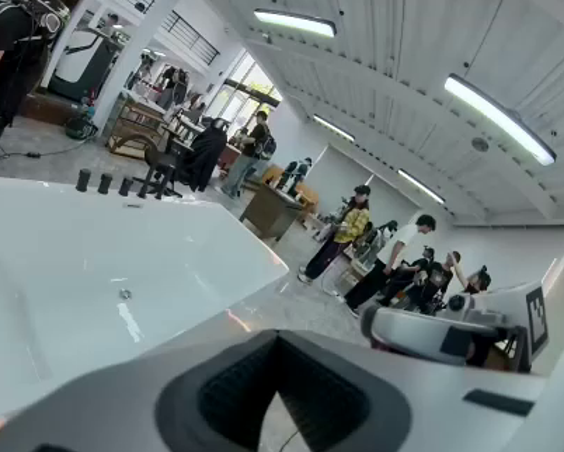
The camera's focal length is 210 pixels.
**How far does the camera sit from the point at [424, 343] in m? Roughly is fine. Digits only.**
0.1

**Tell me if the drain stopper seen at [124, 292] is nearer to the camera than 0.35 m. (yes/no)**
no

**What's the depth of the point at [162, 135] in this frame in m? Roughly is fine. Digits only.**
2.7

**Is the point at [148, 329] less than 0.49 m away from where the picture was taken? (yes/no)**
no

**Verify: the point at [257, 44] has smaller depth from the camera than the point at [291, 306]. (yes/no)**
no

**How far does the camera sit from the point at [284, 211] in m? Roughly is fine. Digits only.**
2.6

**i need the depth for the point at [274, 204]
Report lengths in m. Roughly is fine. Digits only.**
2.6

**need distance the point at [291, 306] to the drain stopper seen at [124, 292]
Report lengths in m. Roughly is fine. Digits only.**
1.6

